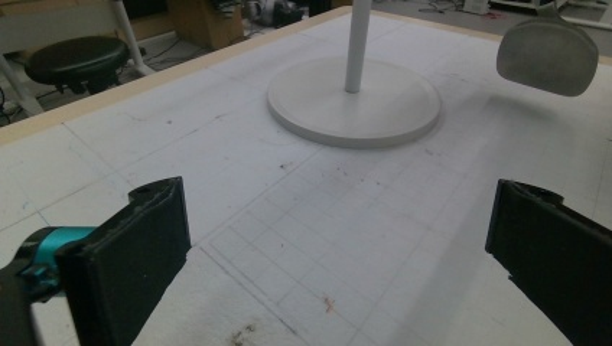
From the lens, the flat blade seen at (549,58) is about 32.5 centimeters away.
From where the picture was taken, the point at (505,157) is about 31.0 centimeters away.
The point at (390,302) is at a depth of 20.0 centimeters.
